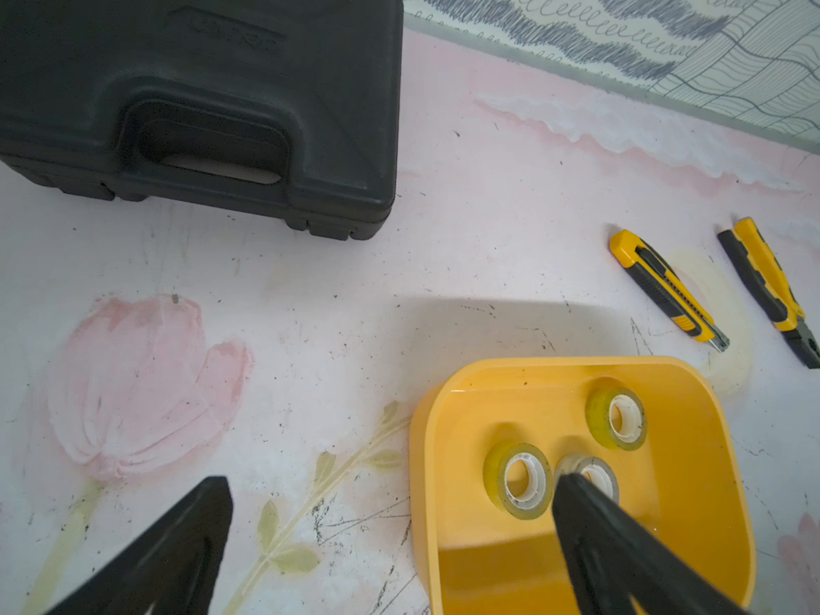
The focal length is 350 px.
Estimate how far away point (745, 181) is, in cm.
45.0
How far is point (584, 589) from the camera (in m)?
0.08
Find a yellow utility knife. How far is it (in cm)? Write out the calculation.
Location: (640, 259)
Edge pixels: (616, 233), (723, 351)
Span in the image = √((723 − 616)² + (351 − 233)²) = 159 px
Actual span ≈ 15.9 cm
Depth = focal length × actual span / span in the image = 350 × 15.9 / 159 = 35.0 cm
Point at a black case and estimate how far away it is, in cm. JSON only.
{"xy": [103, 86], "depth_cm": 18.9}
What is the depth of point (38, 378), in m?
0.20
